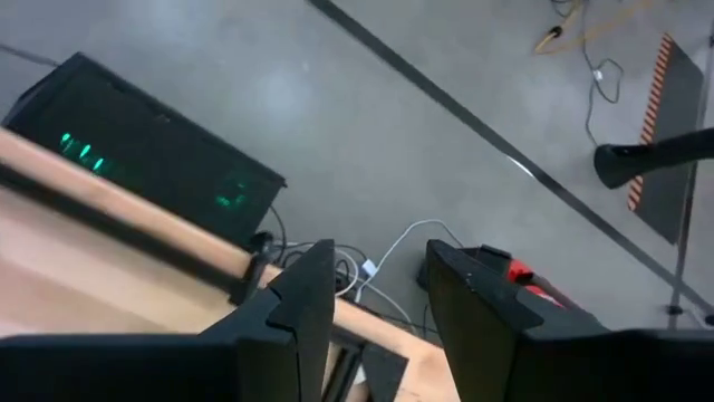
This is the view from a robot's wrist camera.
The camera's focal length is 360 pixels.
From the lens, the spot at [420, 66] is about 5.4 feet away.
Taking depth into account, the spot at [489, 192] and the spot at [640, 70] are 5.6 feet apart.
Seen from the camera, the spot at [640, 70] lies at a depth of 7.9 feet.
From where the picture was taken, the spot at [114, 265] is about 1.1 feet away.
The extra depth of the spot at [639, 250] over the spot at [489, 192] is 1.3 feet.
